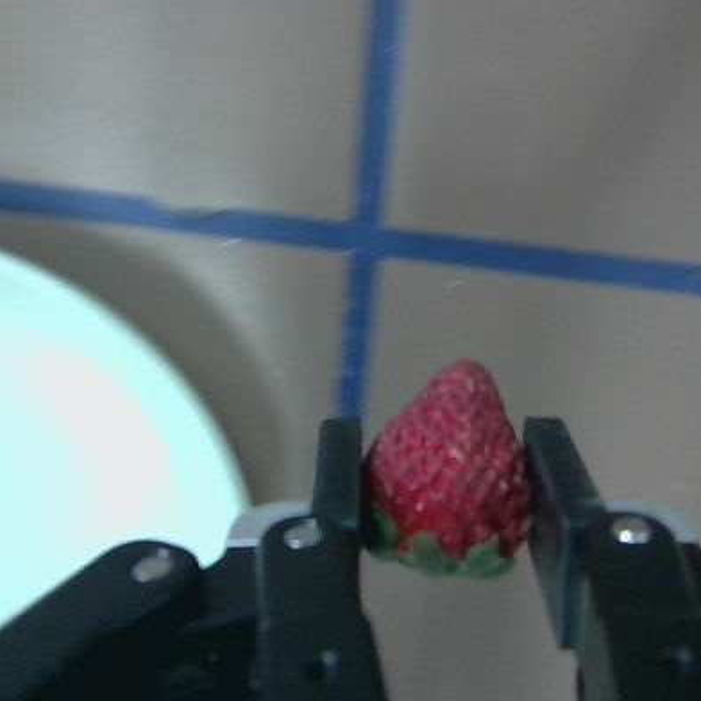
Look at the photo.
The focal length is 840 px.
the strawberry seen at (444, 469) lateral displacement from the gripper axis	Left: 0.1 cm
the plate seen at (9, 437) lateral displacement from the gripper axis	Left: 13.0 cm
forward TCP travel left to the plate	9.2 cm
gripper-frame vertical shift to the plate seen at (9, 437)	Down: 3.3 cm
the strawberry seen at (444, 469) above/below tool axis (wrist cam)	Up: 0.9 cm
